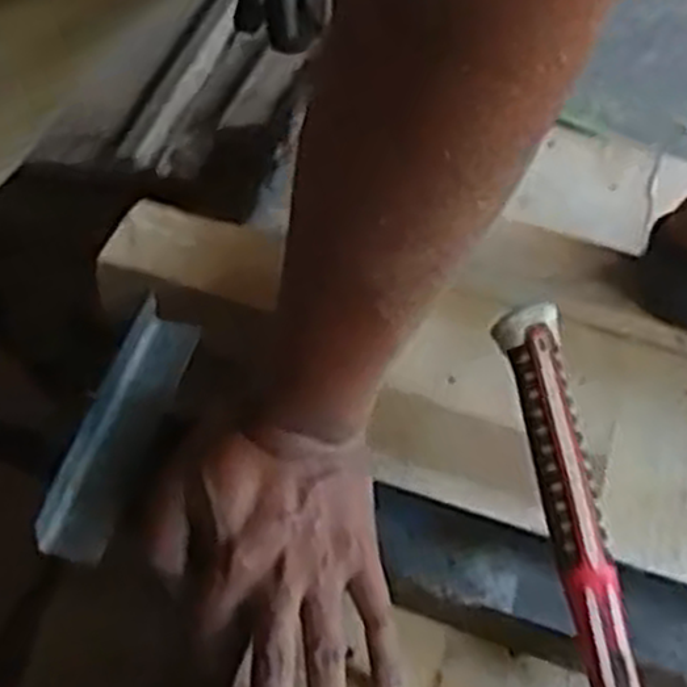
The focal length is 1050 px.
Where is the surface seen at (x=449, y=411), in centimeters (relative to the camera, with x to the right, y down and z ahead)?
(5.9, 3.9, 62.0)

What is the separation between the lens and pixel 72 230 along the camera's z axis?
1204mm

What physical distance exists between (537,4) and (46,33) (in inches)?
11.08

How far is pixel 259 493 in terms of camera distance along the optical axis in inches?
18.82

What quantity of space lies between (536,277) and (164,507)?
0.311 meters

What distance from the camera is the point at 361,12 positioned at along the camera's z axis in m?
0.301

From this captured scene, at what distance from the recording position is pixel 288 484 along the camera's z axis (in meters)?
0.483

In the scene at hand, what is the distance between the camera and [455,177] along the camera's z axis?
31.6 centimetres

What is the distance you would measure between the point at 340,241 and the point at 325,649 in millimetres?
194

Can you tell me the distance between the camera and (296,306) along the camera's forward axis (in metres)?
0.439

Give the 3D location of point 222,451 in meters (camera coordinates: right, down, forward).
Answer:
(-0.057, 0.050, 0.486)

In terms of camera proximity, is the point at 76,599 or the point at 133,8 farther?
the point at 76,599

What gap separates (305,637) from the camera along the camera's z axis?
0.475 metres

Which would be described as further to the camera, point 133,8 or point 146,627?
point 146,627

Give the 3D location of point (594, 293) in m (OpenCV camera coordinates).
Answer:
(0.151, -0.031, 0.669)

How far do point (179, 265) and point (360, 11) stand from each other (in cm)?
53.7

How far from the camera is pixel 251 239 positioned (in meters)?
0.850

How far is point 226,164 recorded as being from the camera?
110.3cm

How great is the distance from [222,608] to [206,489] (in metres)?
0.054

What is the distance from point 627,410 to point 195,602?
0.936 ft
